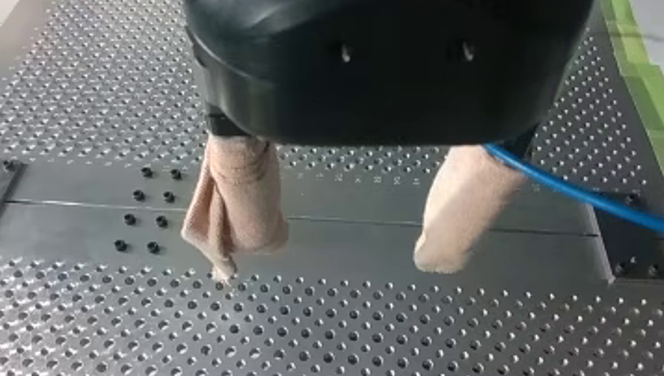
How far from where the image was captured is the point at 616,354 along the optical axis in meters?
0.472

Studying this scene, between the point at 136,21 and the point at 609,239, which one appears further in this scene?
the point at 136,21

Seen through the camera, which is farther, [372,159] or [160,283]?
[372,159]

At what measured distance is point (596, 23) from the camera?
76.8cm

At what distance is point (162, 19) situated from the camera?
0.754 meters

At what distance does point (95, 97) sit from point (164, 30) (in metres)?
0.138

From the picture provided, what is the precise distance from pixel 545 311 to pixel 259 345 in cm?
25.0

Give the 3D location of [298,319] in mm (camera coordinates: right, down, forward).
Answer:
(-29, 114, 487)

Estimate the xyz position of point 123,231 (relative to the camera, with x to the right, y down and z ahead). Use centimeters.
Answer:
(-20.0, 4.2, 54.1)

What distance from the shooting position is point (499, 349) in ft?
1.552

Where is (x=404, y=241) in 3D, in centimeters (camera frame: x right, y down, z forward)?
(7.0, 5.1, 54.1)

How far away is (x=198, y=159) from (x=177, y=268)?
13.8 cm

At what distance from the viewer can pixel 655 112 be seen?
660 millimetres

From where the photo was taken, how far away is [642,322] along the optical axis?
0.490 metres

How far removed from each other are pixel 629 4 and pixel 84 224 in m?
0.757

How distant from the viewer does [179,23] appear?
75.2 centimetres

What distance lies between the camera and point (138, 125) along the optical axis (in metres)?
0.635

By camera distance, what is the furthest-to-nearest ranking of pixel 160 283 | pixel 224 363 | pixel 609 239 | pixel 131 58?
1. pixel 131 58
2. pixel 609 239
3. pixel 160 283
4. pixel 224 363

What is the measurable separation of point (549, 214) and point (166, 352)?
1.256ft

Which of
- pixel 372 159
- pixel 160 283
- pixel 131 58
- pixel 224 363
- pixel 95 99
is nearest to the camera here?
pixel 224 363

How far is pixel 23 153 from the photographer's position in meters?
0.605

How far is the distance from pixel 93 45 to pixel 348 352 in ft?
1.700

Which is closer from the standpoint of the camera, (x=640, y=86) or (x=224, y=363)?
(x=224, y=363)
